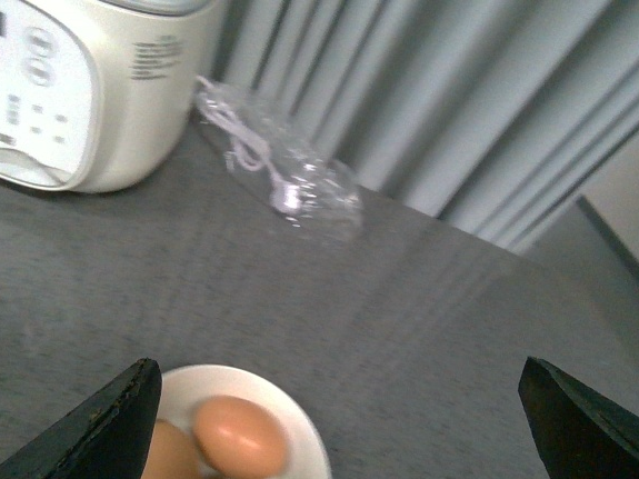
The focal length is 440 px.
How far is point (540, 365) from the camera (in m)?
0.094
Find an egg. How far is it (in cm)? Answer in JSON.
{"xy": [240, 436], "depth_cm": 24.3}
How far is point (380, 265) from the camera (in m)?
0.504
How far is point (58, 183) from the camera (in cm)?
32.8
